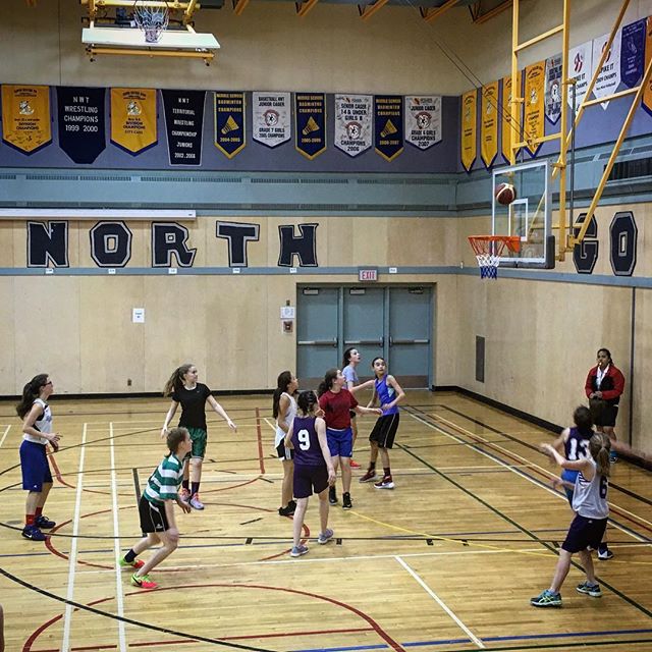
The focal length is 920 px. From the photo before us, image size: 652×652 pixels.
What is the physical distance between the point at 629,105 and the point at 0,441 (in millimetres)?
12672

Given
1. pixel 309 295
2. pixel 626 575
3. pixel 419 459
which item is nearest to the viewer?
pixel 626 575

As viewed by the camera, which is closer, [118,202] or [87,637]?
[87,637]

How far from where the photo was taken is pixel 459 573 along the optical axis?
32.6ft

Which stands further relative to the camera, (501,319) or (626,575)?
(501,319)

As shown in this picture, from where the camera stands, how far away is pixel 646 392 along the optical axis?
14.9 meters

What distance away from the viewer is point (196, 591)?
30.8ft

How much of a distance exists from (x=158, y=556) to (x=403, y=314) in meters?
14.9

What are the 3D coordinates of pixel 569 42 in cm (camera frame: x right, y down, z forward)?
(461, -536, 1744)

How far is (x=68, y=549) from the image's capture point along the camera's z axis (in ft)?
35.1

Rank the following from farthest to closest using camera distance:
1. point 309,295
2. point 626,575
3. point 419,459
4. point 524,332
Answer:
point 309,295, point 524,332, point 419,459, point 626,575

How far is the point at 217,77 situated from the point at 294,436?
1388 centimetres

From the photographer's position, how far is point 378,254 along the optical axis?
23016 mm

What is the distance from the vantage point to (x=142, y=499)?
370 inches

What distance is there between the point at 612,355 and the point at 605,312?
774mm

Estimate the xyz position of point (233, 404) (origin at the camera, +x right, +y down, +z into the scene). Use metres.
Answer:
(-2.14, 1.83, 21.39)

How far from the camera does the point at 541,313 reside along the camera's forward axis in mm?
18531

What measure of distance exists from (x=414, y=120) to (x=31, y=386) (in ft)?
47.2

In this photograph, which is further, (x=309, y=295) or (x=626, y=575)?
(x=309, y=295)

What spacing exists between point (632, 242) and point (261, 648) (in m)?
10.2

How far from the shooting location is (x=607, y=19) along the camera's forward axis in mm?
16125

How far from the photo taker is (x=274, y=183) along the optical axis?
73.6ft

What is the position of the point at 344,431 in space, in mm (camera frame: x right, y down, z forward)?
(241, 1350, 11812)
